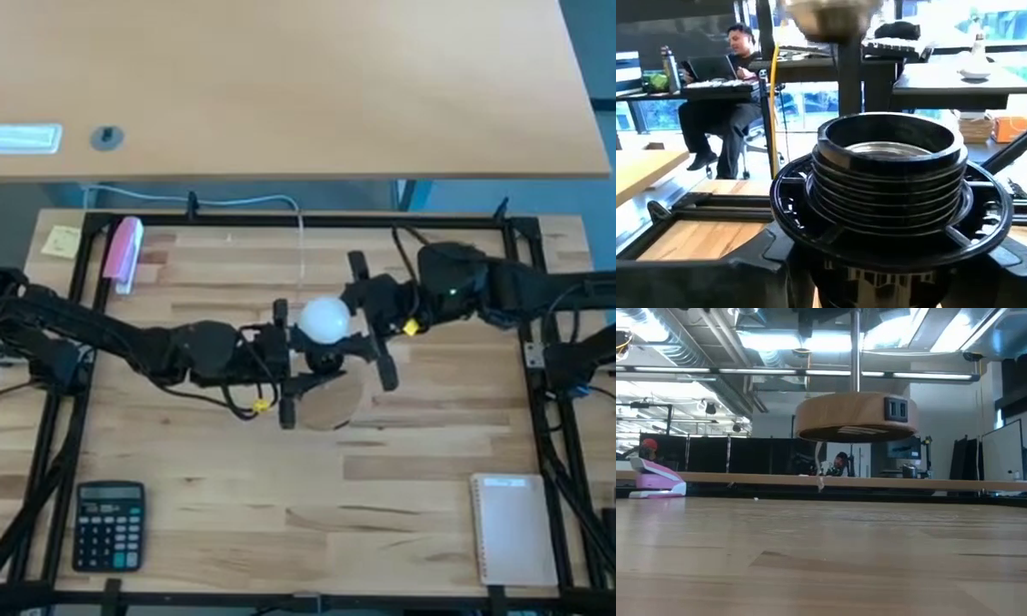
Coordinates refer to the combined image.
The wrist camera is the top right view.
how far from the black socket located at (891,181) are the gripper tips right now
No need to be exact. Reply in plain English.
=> Distance from the claw tips to the black socket located at (891,181) is estimated at 0.05 m.
